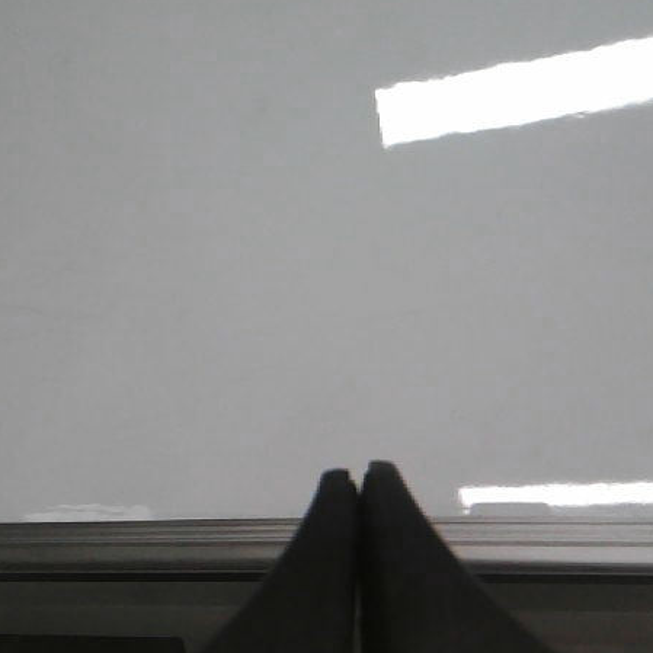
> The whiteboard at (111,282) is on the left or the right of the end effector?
left
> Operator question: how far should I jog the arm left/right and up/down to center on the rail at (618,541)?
right 3.9 inches, down 4.1 inches
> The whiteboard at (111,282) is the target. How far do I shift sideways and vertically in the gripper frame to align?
left 4.8 inches, down 1.3 inches
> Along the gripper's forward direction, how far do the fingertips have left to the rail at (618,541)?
5.0 inches
